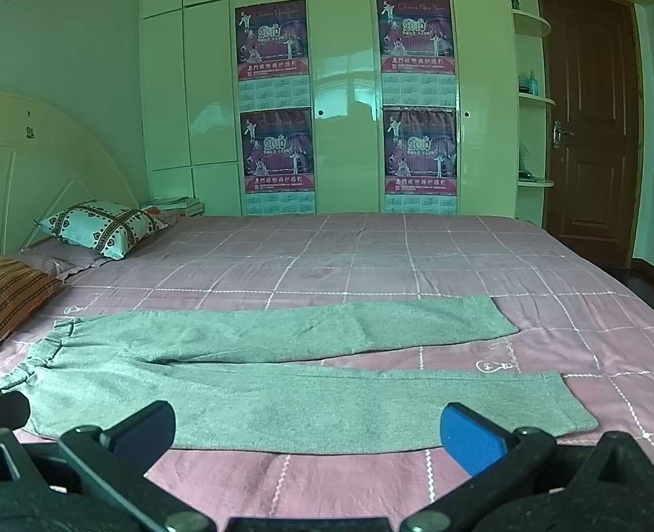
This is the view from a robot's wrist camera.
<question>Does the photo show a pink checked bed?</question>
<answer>Yes.</answer>
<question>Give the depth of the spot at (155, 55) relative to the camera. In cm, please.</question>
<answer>200 centimetres.</answer>
